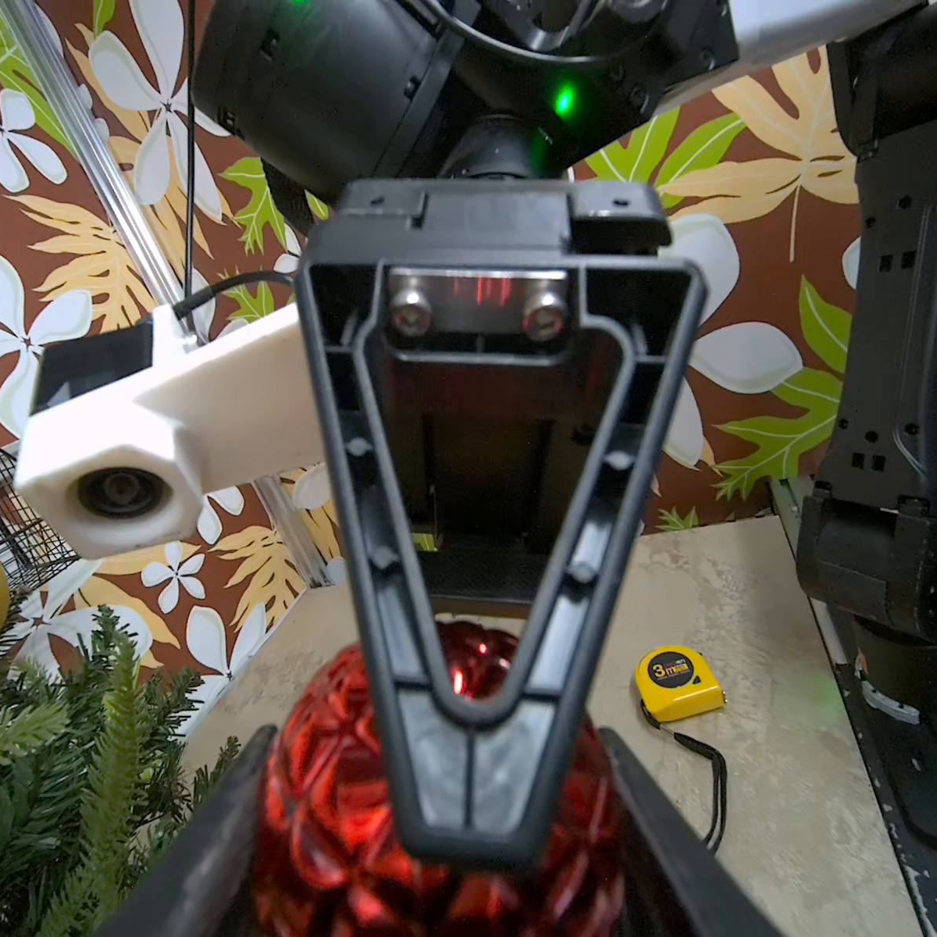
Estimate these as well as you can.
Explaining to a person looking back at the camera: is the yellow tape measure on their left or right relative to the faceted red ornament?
left

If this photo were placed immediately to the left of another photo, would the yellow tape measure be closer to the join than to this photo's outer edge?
yes

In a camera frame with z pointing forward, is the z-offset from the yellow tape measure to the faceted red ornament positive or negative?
negative

